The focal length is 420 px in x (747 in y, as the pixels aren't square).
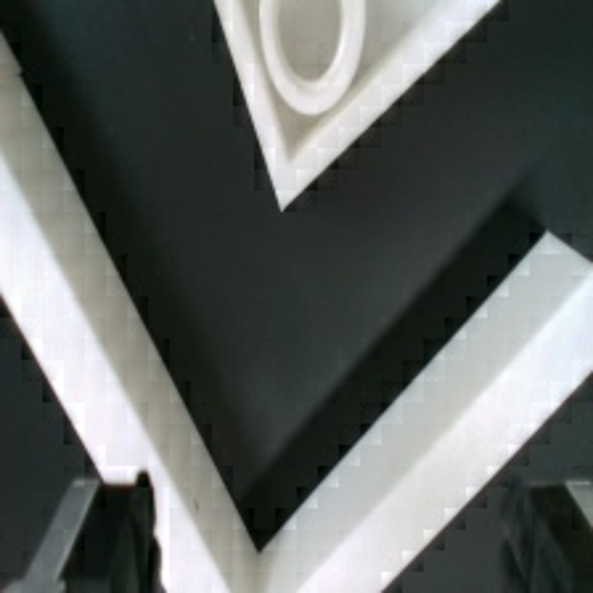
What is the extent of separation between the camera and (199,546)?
16.6 cm

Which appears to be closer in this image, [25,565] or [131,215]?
[131,215]

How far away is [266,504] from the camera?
0.621 ft

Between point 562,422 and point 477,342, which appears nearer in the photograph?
point 477,342

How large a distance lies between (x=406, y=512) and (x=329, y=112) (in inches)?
3.55

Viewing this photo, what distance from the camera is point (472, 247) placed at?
172mm

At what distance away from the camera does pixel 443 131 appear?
16.4 cm

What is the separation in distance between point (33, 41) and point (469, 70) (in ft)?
0.534

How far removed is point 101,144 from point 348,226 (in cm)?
9.7

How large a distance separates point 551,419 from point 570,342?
0.165ft

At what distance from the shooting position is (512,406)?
15.3 centimetres

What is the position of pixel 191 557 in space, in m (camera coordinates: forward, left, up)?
(0.167, 0.043, -0.059)

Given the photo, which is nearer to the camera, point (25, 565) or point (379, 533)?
point (379, 533)

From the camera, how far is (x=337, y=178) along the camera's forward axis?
0.166m

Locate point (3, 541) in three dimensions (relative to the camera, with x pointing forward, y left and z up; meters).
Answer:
(0.191, 0.136, -0.064)

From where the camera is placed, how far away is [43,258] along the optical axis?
143 mm

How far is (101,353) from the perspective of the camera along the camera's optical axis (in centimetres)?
15.1
